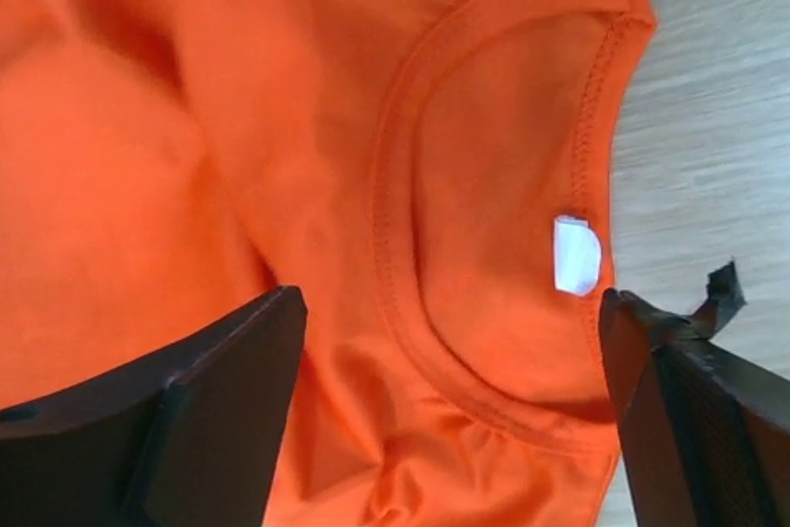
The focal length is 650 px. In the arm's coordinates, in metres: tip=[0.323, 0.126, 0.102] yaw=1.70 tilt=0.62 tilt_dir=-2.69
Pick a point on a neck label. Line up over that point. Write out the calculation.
Neck label: pixel (575, 254)
Where the gripper would land: (502, 212)
Gap right in the image ≈ 0.025 m
Gap up in the image ≈ -0.014 m
Image right, in the arm's axes = (cos(yaw), sin(yaw)) = (cos(1.70), sin(1.70)) = (-0.129, 0.992)
Image up, in the arm's axes = (-sin(yaw), cos(yaw)) = (-0.992, -0.129)
Move = gap right × image right + gap up × image up = 0.025 × (-0.129, 0.992) + (-0.014) × (-0.992, -0.129) = (0.011, 0.027) m
Goal = tip + move = (0.323, 0.126) + (0.011, 0.027) = (0.334, 0.153) m
Length of the move = √(0.011² + 0.027²) = 0.029 m
Lined up already (within 0.02 m)? 0.029 ≥ 0.02, so no
